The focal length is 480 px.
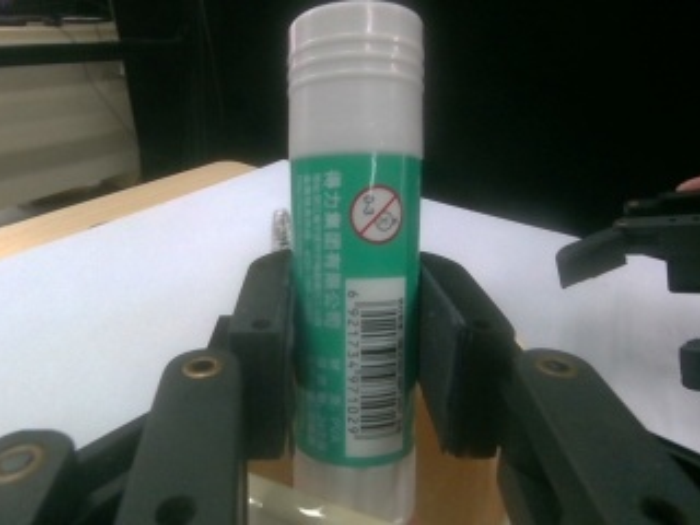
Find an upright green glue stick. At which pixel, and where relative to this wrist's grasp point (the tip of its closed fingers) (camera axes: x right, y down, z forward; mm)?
(353,239), offset (1, -12, -28)

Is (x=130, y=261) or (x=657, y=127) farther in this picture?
(x=657, y=127)

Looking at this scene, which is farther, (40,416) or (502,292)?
(502,292)

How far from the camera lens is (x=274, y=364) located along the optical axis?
72mm

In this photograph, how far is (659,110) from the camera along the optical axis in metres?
0.691

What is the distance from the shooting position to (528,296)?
0.378m

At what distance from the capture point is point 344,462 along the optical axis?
0.087 m

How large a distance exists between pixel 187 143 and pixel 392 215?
4.967 feet

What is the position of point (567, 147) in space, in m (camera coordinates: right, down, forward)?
(0.332, -0.177, 0.762)

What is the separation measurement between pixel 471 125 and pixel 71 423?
2.466 ft

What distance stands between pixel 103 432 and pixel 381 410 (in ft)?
0.622

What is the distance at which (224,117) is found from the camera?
4.590 ft

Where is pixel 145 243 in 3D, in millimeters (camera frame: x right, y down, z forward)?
(-171, -16, 383)

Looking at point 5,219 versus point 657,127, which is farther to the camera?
point 5,219

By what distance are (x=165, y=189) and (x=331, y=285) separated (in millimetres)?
518

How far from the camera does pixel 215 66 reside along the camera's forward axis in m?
1.345

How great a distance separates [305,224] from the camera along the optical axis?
8.8 centimetres

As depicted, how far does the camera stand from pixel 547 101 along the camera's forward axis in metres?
0.753
